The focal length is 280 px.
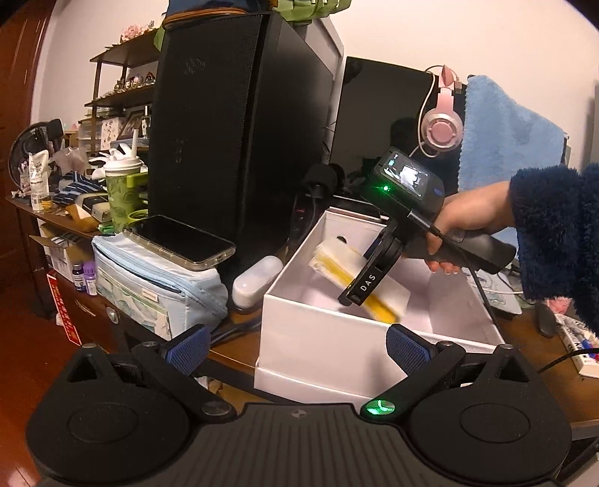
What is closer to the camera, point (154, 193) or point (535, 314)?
point (154, 193)

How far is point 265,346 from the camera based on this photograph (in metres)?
0.229

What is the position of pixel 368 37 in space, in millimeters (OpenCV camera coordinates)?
(191, -628, 578)

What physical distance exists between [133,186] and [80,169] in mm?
460

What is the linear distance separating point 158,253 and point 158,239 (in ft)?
0.094

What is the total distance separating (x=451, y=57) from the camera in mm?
534

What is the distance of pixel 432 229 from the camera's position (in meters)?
0.249

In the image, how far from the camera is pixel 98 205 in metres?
0.513

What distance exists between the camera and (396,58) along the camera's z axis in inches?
23.03

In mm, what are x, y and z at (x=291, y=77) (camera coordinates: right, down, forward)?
(-14, -288, 369)

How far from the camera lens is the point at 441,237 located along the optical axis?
0.841ft

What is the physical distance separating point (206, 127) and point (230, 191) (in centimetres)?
9.7

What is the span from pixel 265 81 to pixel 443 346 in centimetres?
35.3

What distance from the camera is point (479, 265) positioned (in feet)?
0.869

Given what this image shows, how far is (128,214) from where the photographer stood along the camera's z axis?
1.599 ft

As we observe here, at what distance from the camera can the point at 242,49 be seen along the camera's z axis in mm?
277

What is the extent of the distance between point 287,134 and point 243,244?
0.635ft

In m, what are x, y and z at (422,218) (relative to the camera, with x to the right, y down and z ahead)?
(0.115, -0.041, 0.244)

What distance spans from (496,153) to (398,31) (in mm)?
443

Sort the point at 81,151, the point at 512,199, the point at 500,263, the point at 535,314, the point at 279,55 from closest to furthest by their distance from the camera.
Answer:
the point at 512,199, the point at 500,263, the point at 279,55, the point at 535,314, the point at 81,151

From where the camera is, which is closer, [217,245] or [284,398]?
[284,398]

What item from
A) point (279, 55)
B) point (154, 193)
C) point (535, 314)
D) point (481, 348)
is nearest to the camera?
point (481, 348)

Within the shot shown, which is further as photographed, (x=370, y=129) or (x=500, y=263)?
(x=370, y=129)
